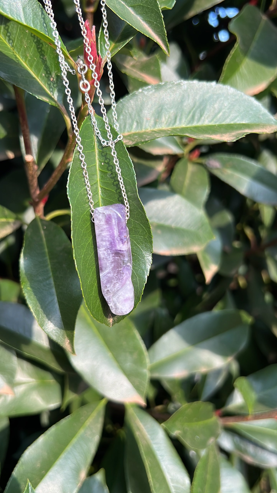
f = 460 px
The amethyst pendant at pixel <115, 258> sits 166 millimeters from the camera.
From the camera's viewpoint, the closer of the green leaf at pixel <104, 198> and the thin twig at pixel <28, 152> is the green leaf.
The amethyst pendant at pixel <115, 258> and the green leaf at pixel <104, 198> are 22 millimeters apart.
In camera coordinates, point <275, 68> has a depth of 232 millimeters.
